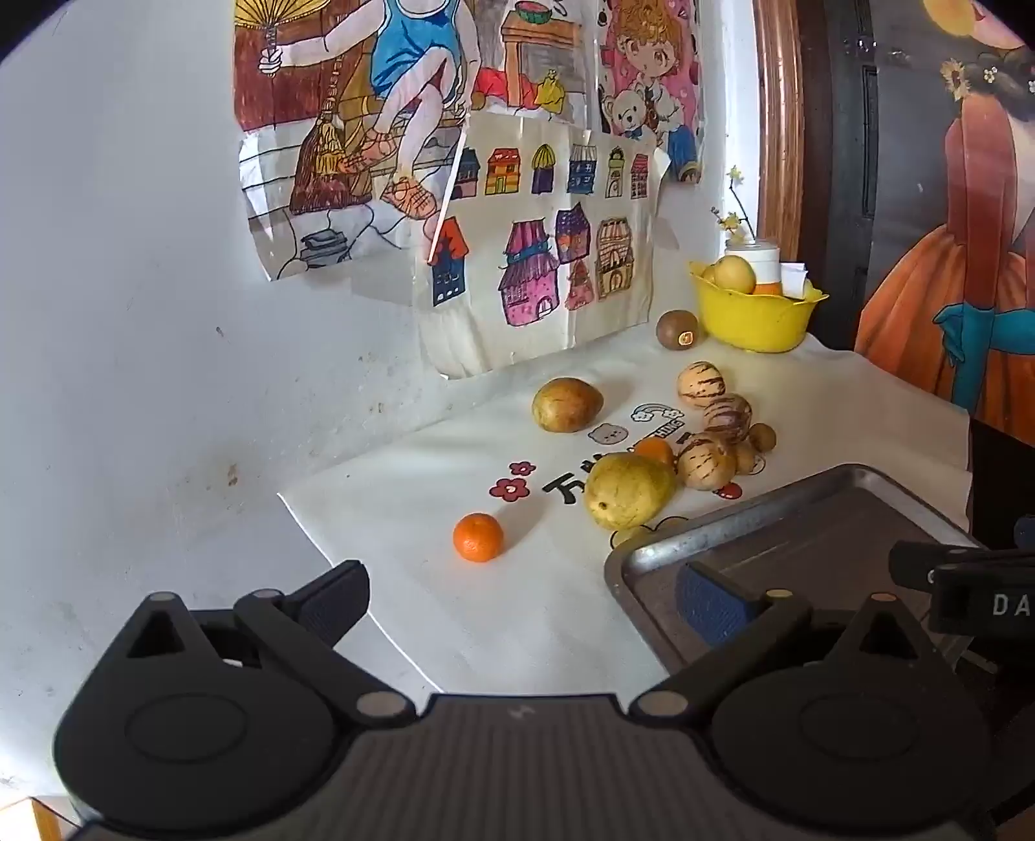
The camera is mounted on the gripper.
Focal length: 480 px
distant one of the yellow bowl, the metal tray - The yellow bowl.
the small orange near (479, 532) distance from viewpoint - 310 mm.
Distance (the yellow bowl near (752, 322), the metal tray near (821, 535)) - 367 mm.
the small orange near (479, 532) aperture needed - 33 mm.
